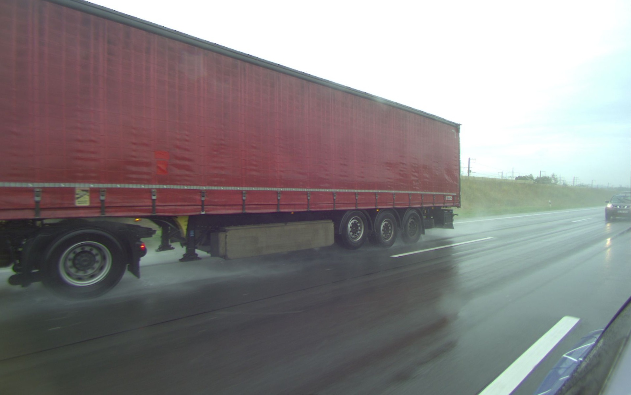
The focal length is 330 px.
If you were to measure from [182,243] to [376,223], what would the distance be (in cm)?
505

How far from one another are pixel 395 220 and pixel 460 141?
4.58 meters

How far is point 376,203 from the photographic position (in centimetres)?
861

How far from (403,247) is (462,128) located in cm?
572

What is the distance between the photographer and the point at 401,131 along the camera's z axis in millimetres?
9438

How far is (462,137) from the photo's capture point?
1181cm

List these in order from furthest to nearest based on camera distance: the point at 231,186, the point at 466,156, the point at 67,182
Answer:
the point at 466,156 → the point at 231,186 → the point at 67,182

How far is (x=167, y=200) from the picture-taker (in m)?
5.18

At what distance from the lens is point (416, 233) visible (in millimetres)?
9805

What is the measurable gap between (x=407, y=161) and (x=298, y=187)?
412 cm

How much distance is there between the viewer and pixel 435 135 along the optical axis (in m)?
10.6

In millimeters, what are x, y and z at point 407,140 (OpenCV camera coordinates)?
(2806, -1493, 9553)

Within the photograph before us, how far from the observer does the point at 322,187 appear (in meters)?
7.31

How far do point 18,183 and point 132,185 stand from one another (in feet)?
4.12

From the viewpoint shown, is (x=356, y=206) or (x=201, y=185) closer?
(x=201, y=185)

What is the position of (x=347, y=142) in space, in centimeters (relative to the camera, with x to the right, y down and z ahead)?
(87, -119, 791)

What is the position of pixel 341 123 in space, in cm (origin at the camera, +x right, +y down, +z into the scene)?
(72, -160, 775)

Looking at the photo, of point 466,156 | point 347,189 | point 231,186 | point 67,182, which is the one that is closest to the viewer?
point 67,182

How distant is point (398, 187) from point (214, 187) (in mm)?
5451

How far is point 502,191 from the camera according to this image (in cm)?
4497

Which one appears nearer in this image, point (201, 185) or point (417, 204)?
point (201, 185)

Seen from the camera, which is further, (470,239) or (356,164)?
(470,239)

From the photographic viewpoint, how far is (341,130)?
304 inches
